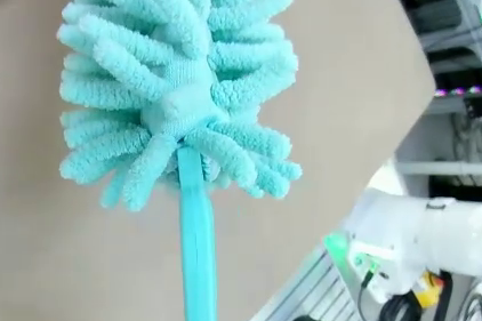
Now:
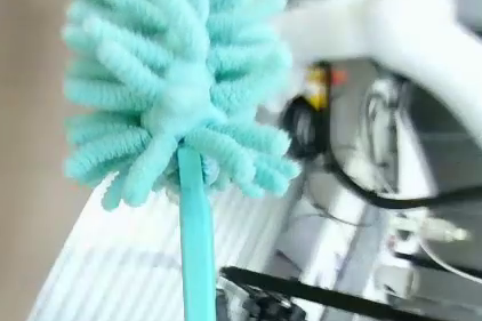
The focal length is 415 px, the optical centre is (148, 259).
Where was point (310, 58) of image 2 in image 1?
[432, 264]
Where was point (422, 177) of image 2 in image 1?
out of view
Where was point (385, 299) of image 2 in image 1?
out of view
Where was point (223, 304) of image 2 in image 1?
out of view
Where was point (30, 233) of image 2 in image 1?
out of view
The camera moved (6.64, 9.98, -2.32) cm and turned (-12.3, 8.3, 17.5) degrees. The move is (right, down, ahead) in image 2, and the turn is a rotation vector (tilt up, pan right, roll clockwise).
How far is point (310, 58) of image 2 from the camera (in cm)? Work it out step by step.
Same point in image 1: (432, 264)
Lens distortion: too large to triangulate
Estimated depth: about 59.0 cm
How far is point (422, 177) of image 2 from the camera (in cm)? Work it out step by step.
Same point in image 1: out of view, so can't triangulate
Estimated depth: about 112.1 cm
